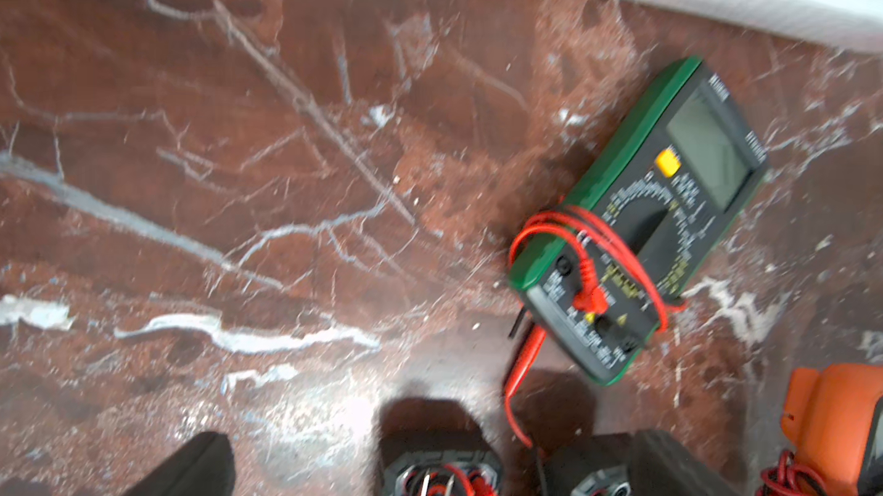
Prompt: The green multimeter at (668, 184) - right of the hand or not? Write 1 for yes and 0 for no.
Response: 1

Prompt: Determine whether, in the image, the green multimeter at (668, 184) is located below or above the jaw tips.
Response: above

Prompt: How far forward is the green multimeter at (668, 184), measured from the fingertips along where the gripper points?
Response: about 5.8 inches

